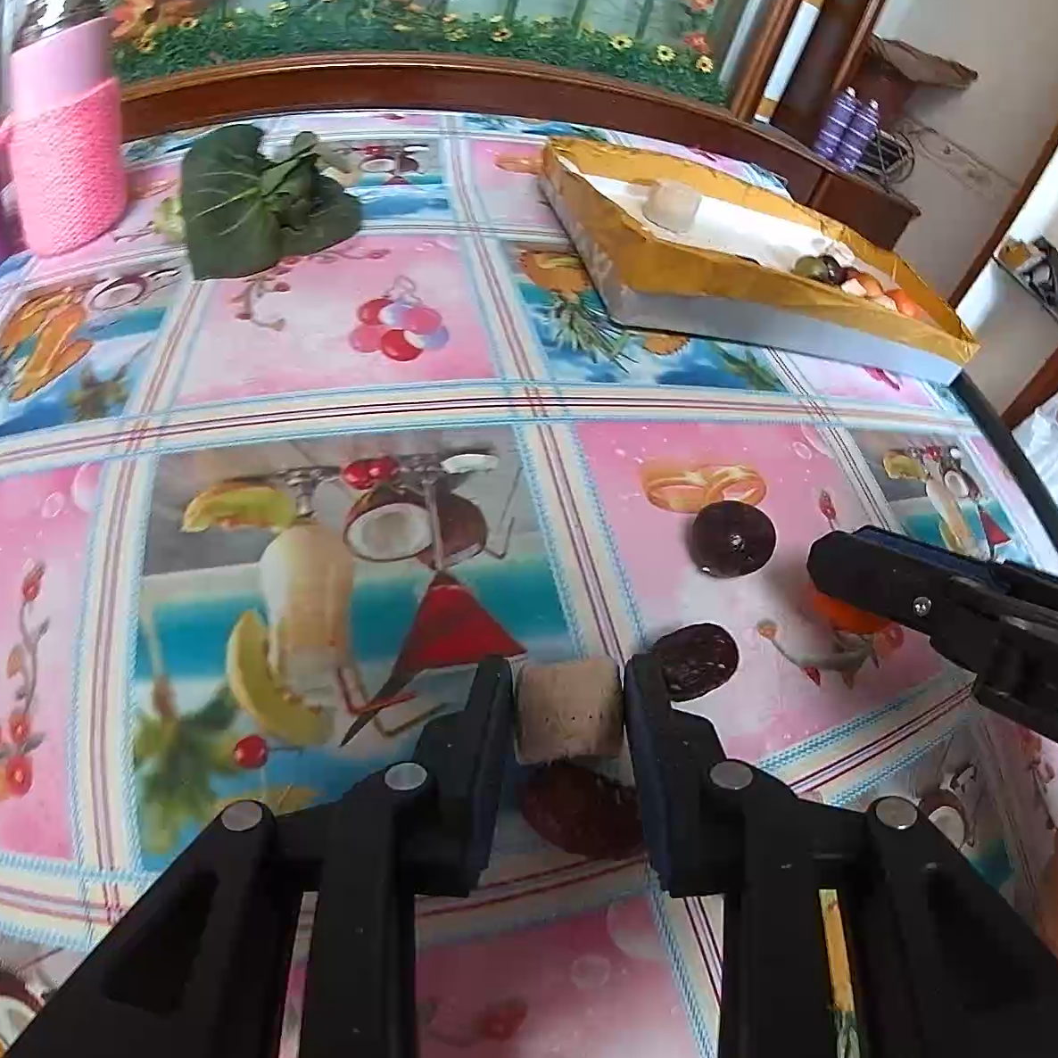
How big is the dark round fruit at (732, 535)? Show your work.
Actual span ≈ 2.4 cm
Edges: (732, 500), (732, 576)
Span in pixels = 576 - 500 = 76 px
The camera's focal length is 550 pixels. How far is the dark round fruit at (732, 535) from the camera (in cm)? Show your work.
Distance from the camera = focal length × actual span / span in pixels = 550 × 2.4 / 76 = 17.4 cm
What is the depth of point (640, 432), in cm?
20.3
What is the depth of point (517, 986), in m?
0.093
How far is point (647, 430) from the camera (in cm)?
20.4
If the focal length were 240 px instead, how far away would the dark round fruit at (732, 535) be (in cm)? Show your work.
Distance from the camera = focal length × actual span / span in pixels = 240 × 2.4 / 76 = 7.6 cm
